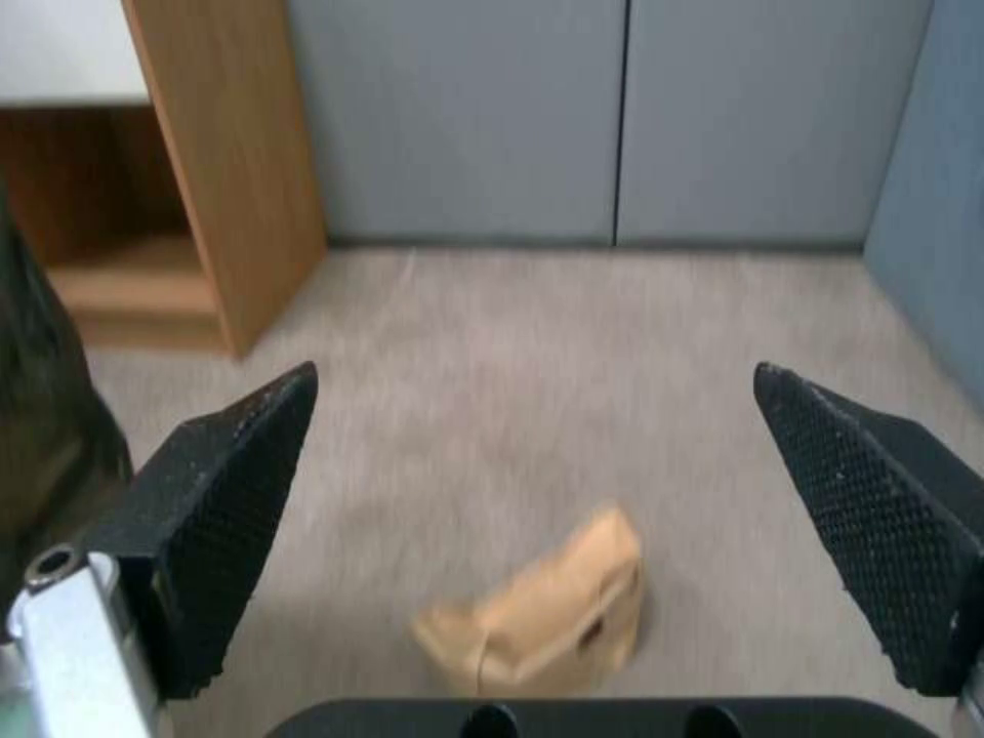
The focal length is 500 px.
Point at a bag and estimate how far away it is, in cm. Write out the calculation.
Pixel: (550, 621)
Endpoints: (448, 683), (644, 572)
Size in the image = √((644 − 448)² + (683 − 572)²) = 225 px
True size ≈ 15.1 cm
Distance from the camera = focal length × true size / size in the image = 500 × 15.1 / 225 = 33.6 cm
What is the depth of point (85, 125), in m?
0.834
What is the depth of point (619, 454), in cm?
52.2
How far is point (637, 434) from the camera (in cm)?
54.1
